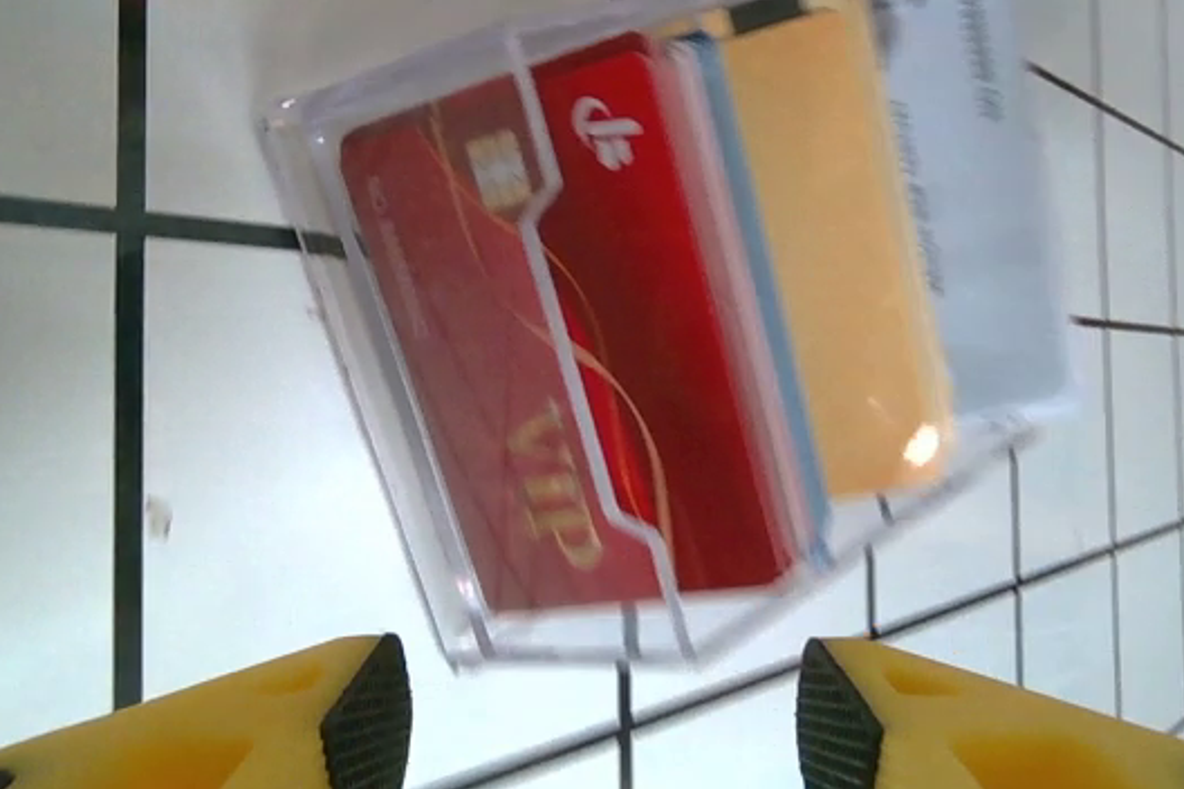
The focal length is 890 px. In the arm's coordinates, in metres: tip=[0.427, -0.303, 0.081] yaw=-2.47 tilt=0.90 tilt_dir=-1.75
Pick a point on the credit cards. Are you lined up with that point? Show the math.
Credit cards: pixel (525, 350)
Spot straight below the gripper: (300, 588)
Offset right in the picture ≈ 0.023 m
Offset up in the picture ≈ 0.038 m
Picture right, in the arm's axes = (cos(yaw), sin(yaw)) = (cos(-2.47), sin(-2.47)) = (-0.783, -0.622)
Picture up, in the arm's axes = (-sin(yaw), cos(yaw)) = (0.622, -0.783)
Move = offset right · picture right + offset up · picture up = 0.023 · (-0.783, -0.622) + 0.038 · (0.622, -0.783) = (0.006, -0.044) m
New position = tip + move = (0.427, -0.303) + (0.006, -0.044) = (0.433, -0.347) m
Distance to move = √(0.006² + (-0.044)²) = 0.044 m
Lined up (within 0.02 m)? 0.044 ≥ 0.02, so no
